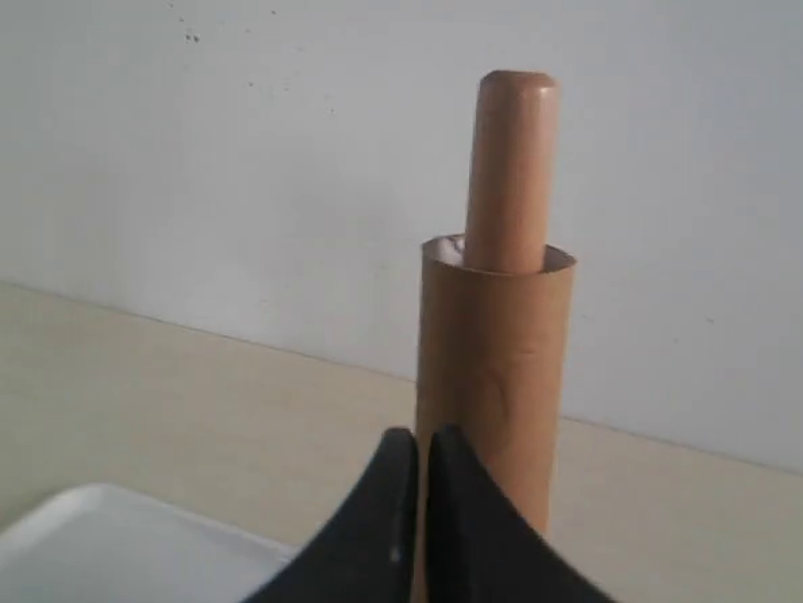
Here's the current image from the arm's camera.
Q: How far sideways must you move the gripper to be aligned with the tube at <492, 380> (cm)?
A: 2.0 cm right
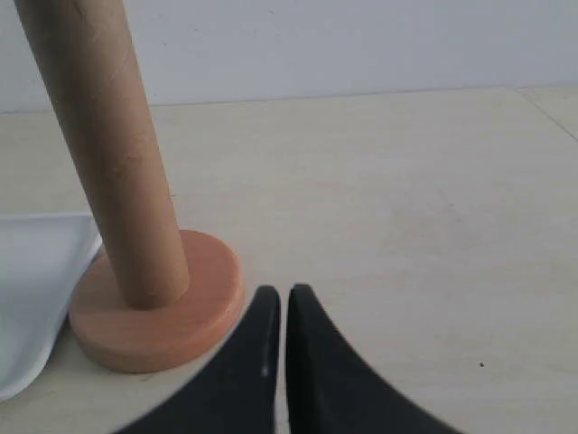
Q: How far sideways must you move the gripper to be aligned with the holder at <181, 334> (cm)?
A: 6.8 cm left
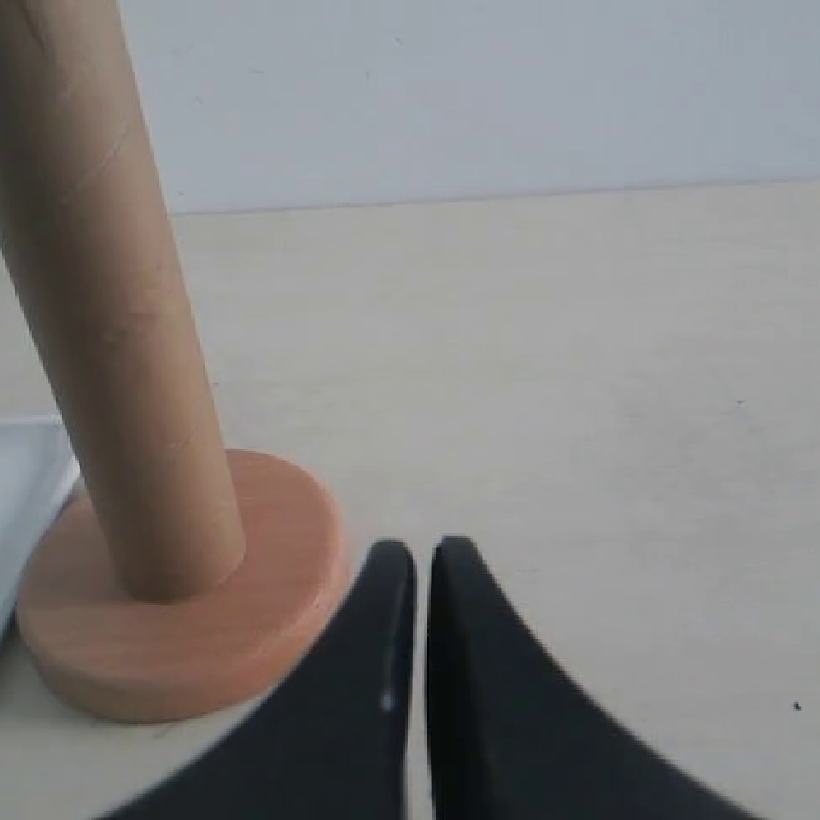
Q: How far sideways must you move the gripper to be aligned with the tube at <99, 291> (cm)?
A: 9.2 cm left
